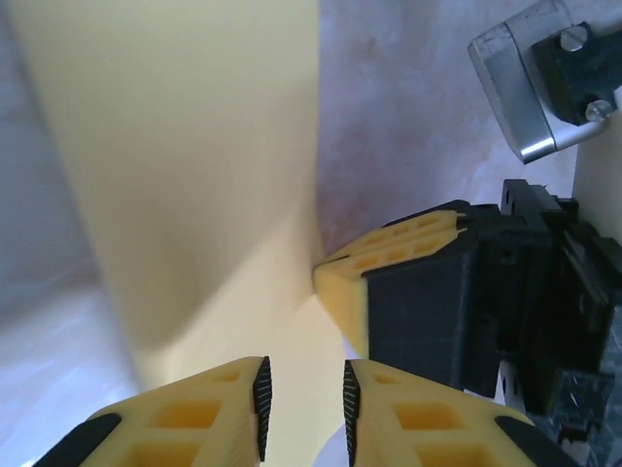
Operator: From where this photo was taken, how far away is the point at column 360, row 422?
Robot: 79 mm
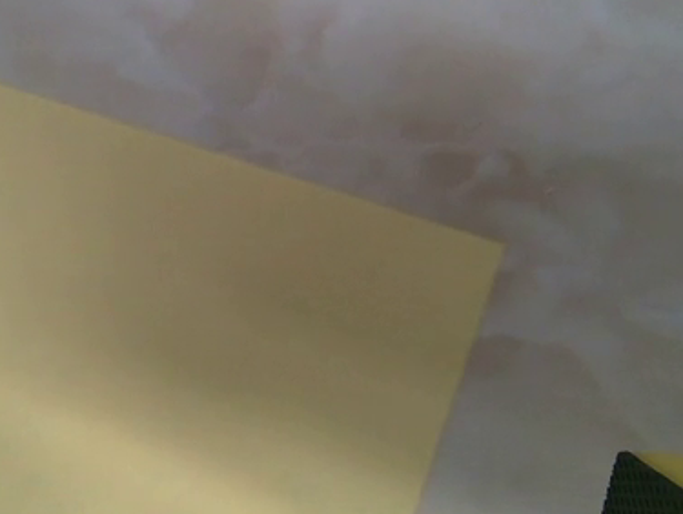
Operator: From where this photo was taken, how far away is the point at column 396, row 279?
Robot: 135 mm
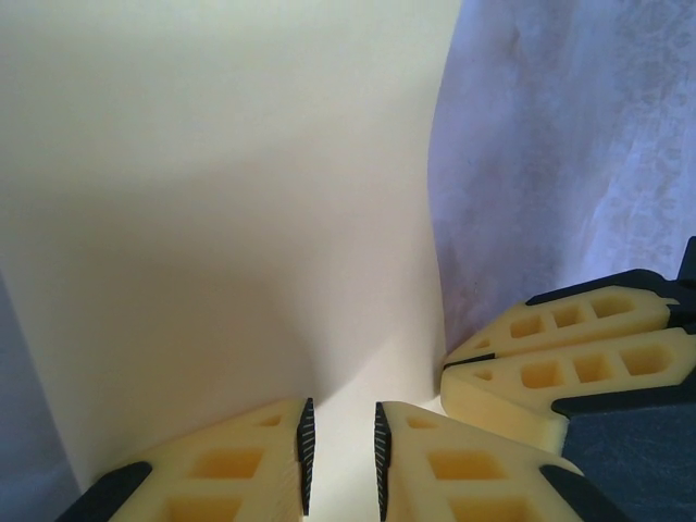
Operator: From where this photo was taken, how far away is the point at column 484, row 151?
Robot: 135 mm
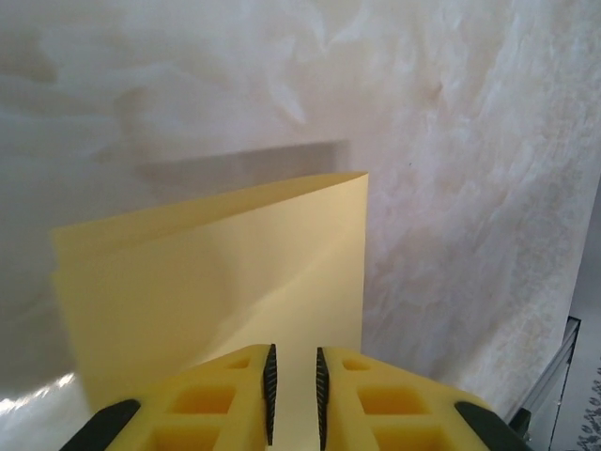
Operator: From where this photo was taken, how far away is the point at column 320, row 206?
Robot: 112 mm
